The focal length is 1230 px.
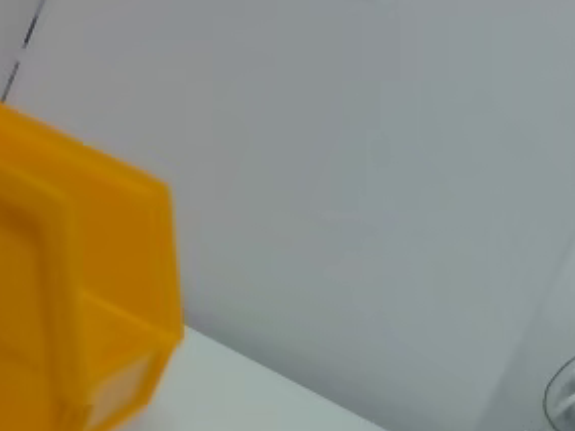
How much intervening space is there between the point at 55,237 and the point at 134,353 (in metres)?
0.101

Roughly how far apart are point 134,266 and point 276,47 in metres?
0.345

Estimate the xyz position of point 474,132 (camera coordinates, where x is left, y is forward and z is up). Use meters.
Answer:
(-0.123, 0.837, 0.054)

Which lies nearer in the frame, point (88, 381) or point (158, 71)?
point (88, 381)

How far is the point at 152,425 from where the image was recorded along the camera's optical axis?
0.612 m

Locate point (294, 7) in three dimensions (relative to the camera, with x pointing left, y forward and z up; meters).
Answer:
(-0.004, 0.853, 0.141)

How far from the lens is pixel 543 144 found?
83.1 centimetres

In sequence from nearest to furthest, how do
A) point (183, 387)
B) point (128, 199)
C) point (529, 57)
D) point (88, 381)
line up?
1. point (88, 381)
2. point (128, 199)
3. point (183, 387)
4. point (529, 57)

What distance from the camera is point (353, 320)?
85.8 cm

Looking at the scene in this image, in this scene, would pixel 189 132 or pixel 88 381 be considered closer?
pixel 88 381

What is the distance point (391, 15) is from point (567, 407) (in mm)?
1241

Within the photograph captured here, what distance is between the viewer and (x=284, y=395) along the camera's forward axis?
2.550ft

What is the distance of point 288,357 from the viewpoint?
86.6cm

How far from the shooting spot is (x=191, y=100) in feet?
2.856

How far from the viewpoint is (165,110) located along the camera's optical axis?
874 millimetres

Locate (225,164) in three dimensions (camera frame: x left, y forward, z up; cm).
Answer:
(4.3, 86.9, 3.6)

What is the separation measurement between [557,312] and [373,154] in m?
1.724

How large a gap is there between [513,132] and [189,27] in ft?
0.760

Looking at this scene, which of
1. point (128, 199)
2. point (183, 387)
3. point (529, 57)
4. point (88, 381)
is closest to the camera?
point (88, 381)

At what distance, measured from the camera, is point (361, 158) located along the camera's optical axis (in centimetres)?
85.1

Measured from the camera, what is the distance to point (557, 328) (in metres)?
2.405

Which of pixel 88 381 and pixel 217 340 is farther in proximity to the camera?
pixel 217 340

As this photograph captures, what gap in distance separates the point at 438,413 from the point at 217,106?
0.862ft
